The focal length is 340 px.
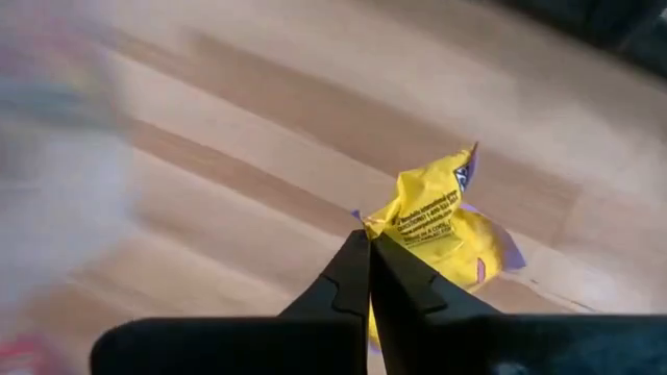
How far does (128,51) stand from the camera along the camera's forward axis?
17.5 cm

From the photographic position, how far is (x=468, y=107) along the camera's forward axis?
0.554 feet

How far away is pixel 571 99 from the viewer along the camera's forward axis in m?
0.165

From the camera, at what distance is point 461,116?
0.170 meters

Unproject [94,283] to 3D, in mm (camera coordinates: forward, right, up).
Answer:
(200, -147, -57)

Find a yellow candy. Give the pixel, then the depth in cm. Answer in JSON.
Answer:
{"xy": [438, 221], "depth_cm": 10.9}

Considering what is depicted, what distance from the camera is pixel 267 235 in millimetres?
188

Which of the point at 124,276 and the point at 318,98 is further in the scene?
the point at 124,276

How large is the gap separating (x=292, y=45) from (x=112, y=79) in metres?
0.099

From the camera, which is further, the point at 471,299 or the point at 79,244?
the point at 79,244

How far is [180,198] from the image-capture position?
0.612 feet

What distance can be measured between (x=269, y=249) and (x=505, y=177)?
0.435ft

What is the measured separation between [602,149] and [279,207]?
6.65 inches

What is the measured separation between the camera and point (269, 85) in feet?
0.567

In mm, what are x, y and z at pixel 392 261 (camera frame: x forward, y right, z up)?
(81, 13, -18)

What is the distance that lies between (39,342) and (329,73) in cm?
24.3

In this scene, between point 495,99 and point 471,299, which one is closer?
point 471,299

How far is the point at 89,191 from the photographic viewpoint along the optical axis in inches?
7.45
